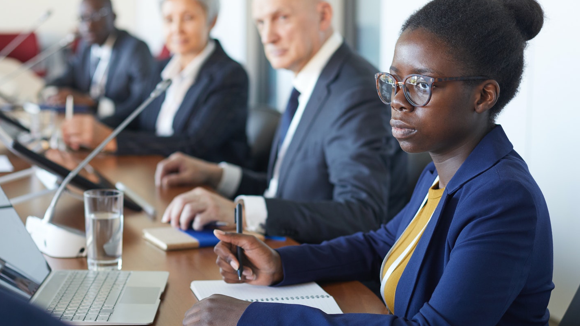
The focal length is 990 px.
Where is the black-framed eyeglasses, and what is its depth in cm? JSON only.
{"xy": [411, 87], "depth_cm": 150.3}
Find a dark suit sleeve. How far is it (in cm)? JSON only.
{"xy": [443, 313], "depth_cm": 134.3}
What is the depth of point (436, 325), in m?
1.340
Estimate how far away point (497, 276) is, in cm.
135.1
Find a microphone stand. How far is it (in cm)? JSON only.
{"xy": [67, 235], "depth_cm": 172.0}
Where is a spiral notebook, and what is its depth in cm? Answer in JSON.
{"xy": [270, 294], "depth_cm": 156.9}
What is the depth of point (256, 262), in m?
1.607
